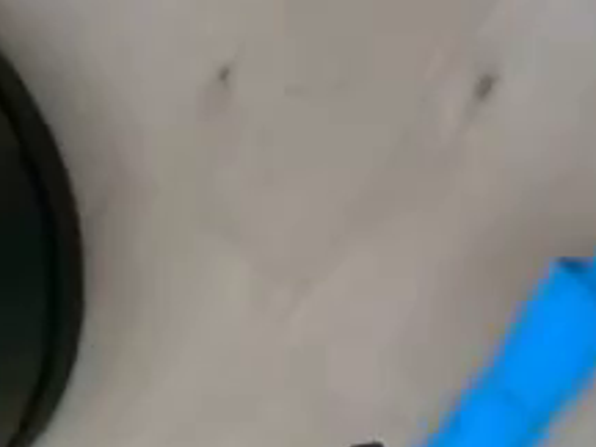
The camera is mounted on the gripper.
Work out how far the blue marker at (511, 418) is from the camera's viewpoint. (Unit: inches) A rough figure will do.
6 inches.
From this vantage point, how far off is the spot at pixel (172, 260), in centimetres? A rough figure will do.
18 centimetres.
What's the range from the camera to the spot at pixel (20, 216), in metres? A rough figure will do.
0.18 metres.
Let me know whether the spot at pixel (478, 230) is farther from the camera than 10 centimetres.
Yep.
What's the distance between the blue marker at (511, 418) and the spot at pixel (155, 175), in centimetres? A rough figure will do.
8 centimetres.
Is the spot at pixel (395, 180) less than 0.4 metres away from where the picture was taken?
Yep.
